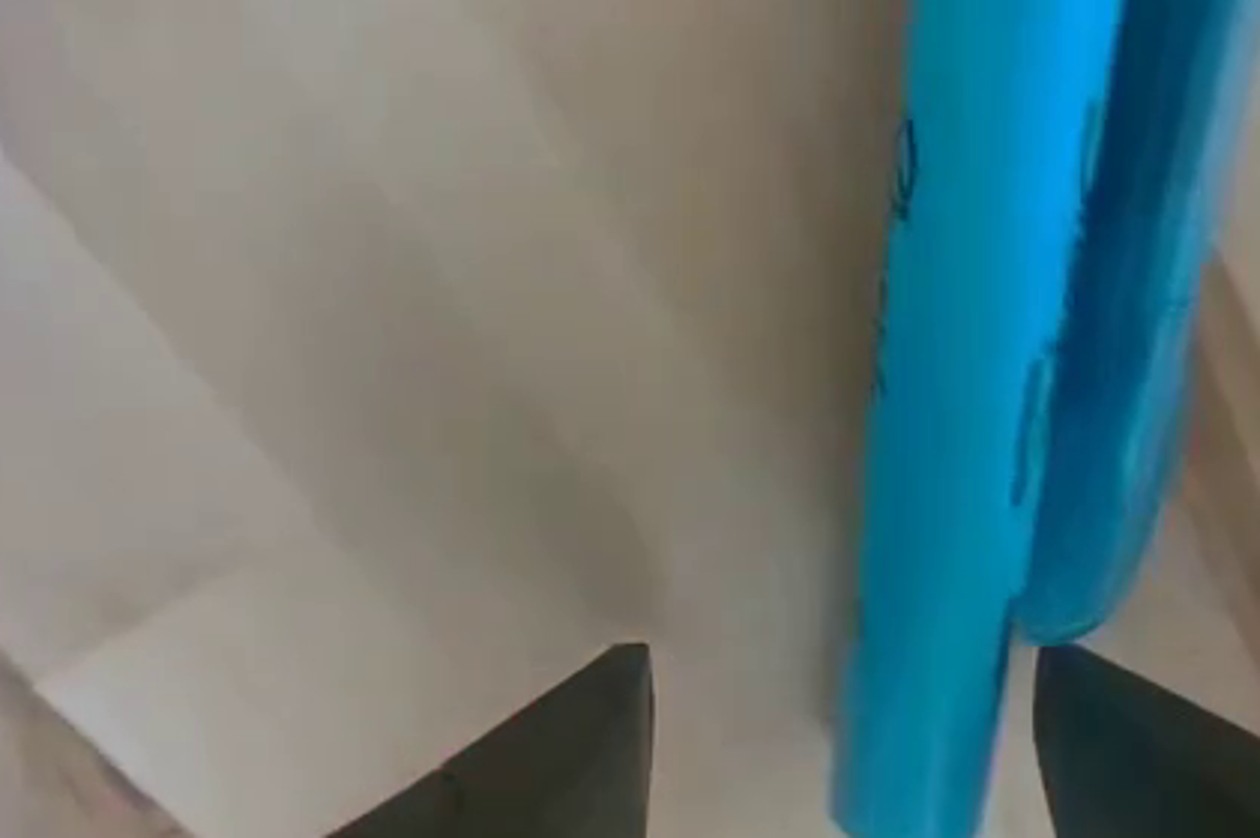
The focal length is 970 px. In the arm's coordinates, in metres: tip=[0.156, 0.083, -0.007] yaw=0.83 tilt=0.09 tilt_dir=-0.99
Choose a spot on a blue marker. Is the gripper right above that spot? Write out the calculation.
Blue marker: at (1013, 40)
Going straight down, the gripper lands at: (854, 686)
Gap right in the image ≈ 0.009 m
Gap up in the image ≈ 0.065 m
Image right, in the arm's axes = (cos(yaw), sin(yaw)) = (cos(0.83), sin(0.83)) = (0.675, 0.738)
Image up, in the arm's axes = (-sin(yaw), cos(yaw)) = (-0.738, 0.675)
Move = gap right × image right + gap up × image up = 0.009 × (0.675, 0.738) + 0.065 × (-0.738, 0.675) = (-0.042, 0.051) m
Target = tip + move = (0.156, 0.083) + (-0.042, 0.051) = (0.114, 0.134) m
Distance to move = √((-0.042)² + 0.051²) = 0.066 m
Lined up (within 0.02 m)? 0.066 ≥ 0.02, so no
